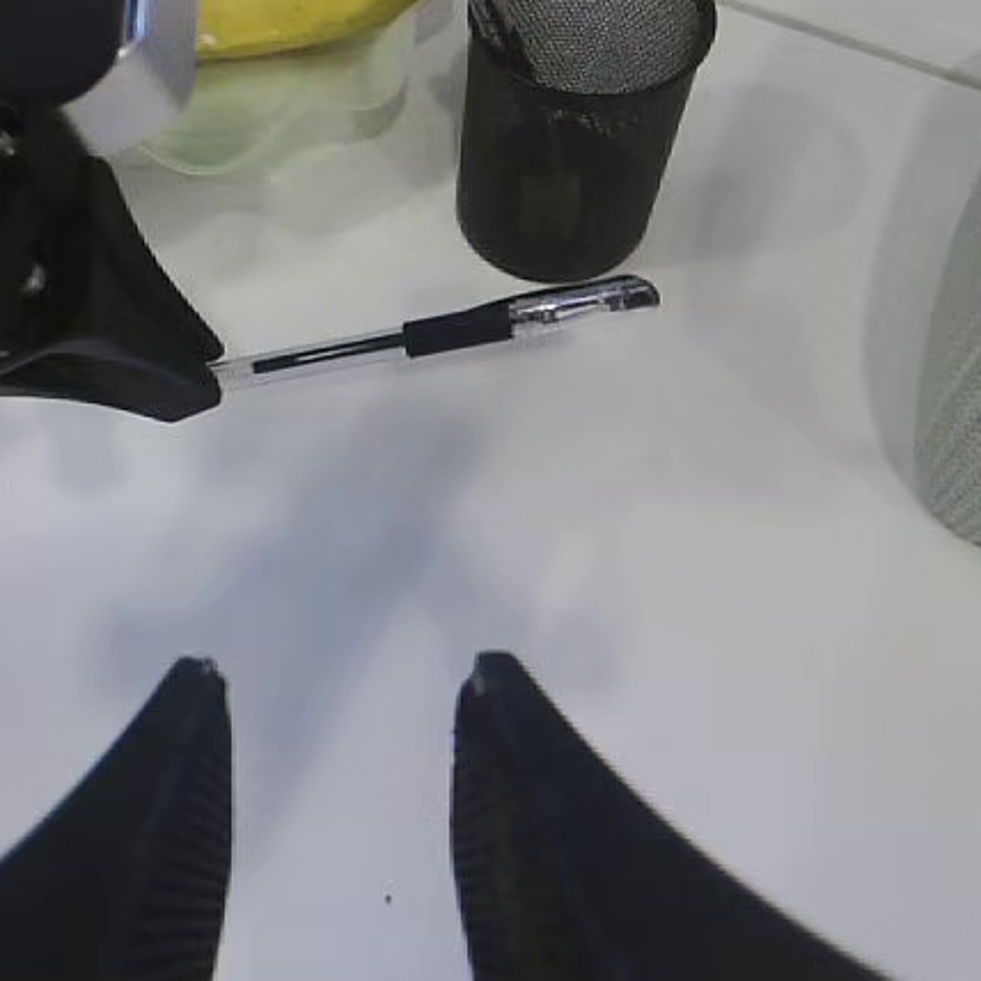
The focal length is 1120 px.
<question>Suppose you stand behind the camera facing the same way. Which shoulder, left or right, is the pale green plate seen at (296, 97) farther from?
A) right
B) left</question>
<answer>A</answer>
<question>Is the claim 'the pale green plate seen at (296, 97) is not on the left side of the photo' correct?
A) no
B) yes</question>
<answer>A</answer>
